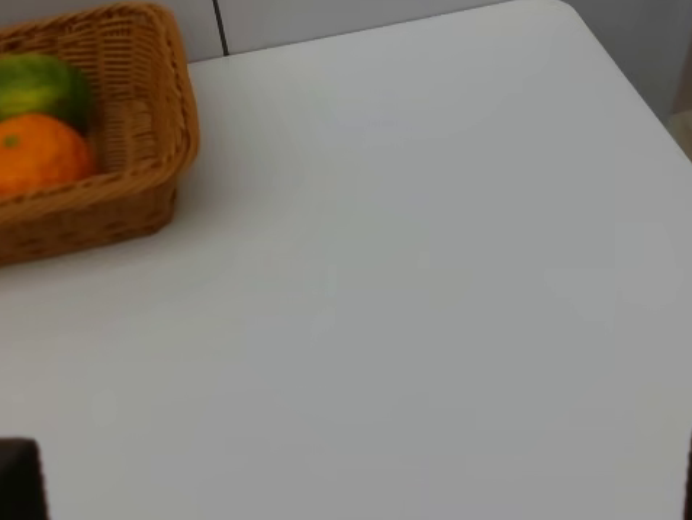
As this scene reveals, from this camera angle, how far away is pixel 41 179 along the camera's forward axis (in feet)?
1.620

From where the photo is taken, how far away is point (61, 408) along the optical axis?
453mm

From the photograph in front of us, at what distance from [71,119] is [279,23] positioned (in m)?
0.186

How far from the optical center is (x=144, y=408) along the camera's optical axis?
0.449m

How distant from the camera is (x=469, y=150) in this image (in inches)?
22.44

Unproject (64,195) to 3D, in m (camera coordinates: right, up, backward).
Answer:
(-0.152, 0.035, -0.472)

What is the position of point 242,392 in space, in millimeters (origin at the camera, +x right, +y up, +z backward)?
(-53, -68, -450)

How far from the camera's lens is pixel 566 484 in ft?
1.311

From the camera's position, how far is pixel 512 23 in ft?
2.196

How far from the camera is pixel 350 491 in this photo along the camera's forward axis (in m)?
0.406

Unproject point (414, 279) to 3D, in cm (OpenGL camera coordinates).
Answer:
(3.9, -1.1, -49.5)

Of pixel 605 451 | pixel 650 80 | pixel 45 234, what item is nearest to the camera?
pixel 605 451

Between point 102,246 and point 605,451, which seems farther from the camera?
point 102,246

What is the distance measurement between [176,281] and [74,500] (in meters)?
0.141

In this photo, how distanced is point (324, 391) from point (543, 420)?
109mm

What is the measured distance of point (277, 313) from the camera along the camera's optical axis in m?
0.486

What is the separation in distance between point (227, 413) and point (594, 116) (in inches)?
12.42

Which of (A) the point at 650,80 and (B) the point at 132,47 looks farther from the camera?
(A) the point at 650,80

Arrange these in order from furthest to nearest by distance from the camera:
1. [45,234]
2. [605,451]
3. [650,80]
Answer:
[650,80], [45,234], [605,451]

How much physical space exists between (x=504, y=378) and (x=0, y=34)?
403 mm

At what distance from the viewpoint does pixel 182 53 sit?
1.857 ft

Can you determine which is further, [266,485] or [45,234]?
[45,234]

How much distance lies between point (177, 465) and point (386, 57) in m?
0.357
